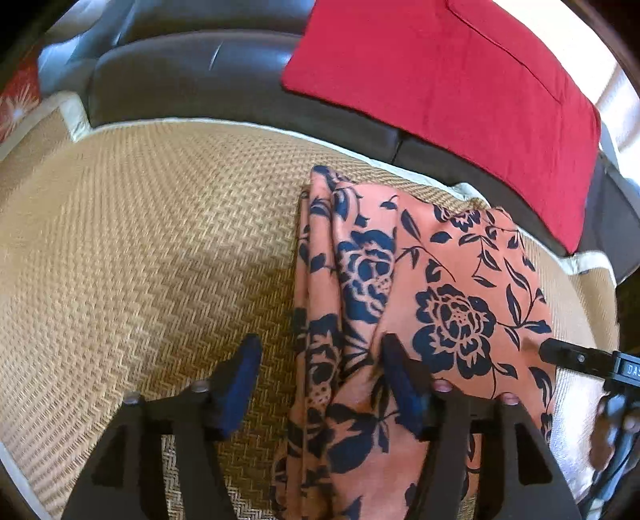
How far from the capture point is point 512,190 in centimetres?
35.9

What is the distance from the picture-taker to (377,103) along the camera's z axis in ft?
0.950

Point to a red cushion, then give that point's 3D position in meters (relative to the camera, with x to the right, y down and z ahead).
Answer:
(460, 84), at (0.227, -0.308, 0.262)

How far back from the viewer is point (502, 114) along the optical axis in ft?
0.910

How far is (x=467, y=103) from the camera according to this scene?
0.278m

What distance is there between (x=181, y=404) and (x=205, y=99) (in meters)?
0.399

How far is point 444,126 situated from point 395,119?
0.083 m

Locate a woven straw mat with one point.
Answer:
(152, 248)

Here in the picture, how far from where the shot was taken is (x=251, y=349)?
0.324 feet

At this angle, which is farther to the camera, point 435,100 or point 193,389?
point 435,100

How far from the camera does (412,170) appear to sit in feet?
1.207

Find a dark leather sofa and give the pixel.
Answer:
(188, 76)

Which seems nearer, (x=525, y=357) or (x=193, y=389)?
(x=193, y=389)

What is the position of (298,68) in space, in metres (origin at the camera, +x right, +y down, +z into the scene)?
(-0.032, -0.293, 0.260)

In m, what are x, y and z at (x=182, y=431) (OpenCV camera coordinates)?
(-0.040, 0.046, 0.053)

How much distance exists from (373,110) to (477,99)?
196 mm

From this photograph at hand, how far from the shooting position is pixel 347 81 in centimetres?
27.2

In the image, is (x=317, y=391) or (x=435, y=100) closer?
(x=317, y=391)

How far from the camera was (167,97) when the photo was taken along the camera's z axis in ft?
0.871
